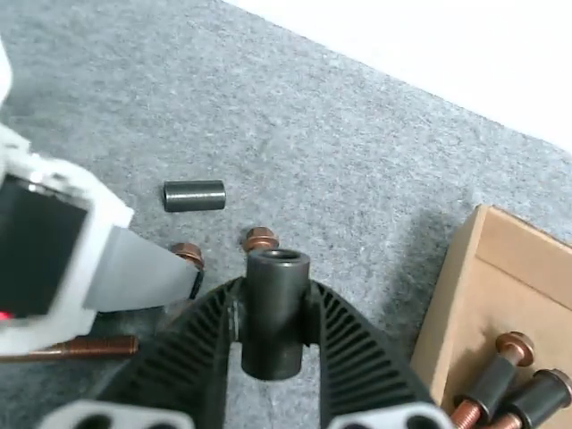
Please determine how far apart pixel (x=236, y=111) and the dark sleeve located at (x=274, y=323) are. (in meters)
0.232 m.
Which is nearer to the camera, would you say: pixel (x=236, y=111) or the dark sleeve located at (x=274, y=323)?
The dark sleeve located at (x=274, y=323).
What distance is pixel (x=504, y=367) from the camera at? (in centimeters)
20.9 cm.
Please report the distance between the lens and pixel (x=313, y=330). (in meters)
0.118 m.
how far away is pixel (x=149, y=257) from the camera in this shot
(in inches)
5.3 in.
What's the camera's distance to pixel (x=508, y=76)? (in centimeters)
39.4 cm.
